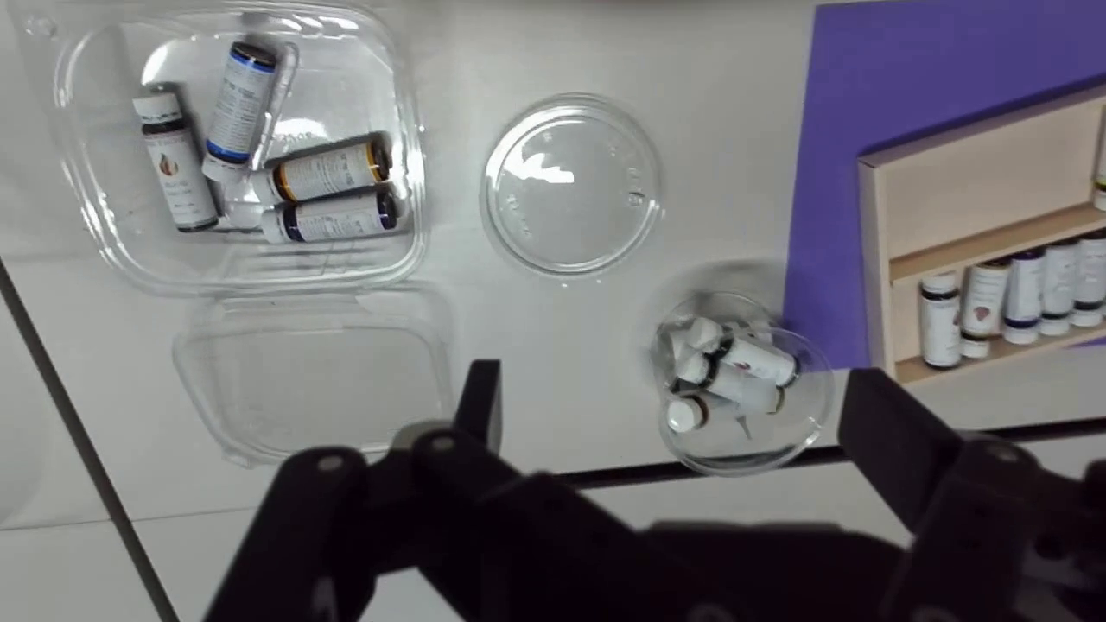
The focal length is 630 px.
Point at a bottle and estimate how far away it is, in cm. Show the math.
Position in the image: (170, 145)
Opposite edges: (155, 169), (196, 154)
Span in the image = √((196 - 155)² + (169 - 154)²) = 44 px
Physical span ≈ 2.4 cm
Distance = focal length · physical span / span in the image = 630 · 2.4 / 44 = 34.4 cm
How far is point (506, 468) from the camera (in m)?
0.11
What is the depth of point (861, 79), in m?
0.40
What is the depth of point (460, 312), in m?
0.45
